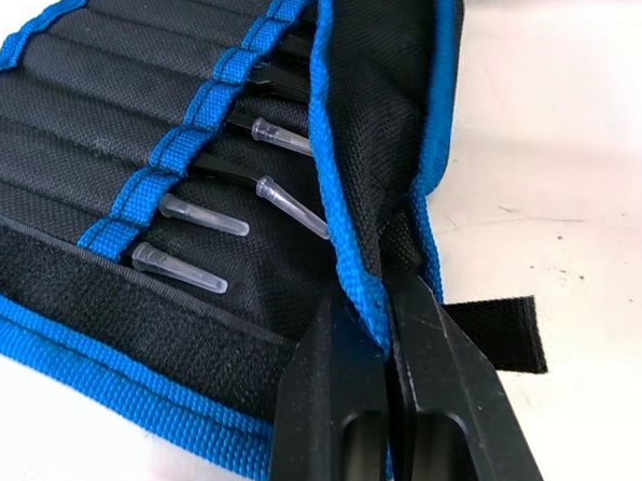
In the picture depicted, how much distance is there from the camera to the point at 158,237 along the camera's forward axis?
0.106 metres

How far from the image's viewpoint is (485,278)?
115 mm

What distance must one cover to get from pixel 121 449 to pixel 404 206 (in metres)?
0.083

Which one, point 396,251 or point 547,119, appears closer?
point 396,251

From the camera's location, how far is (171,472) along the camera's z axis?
0.281 feet

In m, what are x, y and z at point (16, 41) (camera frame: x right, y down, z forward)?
(-0.098, -0.064, 0.138)

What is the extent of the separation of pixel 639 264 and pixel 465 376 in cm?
8.9

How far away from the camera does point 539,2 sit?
0.553 ft

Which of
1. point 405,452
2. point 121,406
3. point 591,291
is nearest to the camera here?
point 405,452

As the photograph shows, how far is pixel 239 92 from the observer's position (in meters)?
0.126

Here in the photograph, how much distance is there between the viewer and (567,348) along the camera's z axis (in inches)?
4.20

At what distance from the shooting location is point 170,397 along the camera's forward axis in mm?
87

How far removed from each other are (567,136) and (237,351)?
4.89 inches

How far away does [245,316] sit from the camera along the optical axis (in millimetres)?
93

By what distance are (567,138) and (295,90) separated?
0.090 m

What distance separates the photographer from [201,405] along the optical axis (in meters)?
0.086

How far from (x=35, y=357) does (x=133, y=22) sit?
110 millimetres

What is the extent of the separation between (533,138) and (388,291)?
0.305ft

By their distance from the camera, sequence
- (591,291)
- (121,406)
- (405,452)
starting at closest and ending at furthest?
(405,452), (121,406), (591,291)

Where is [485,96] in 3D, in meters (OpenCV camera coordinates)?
(0.056, -0.049, 0.144)

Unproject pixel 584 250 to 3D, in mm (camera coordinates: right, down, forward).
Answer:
(76, 3, 120)

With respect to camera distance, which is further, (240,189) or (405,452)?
(240,189)

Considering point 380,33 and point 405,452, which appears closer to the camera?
point 405,452
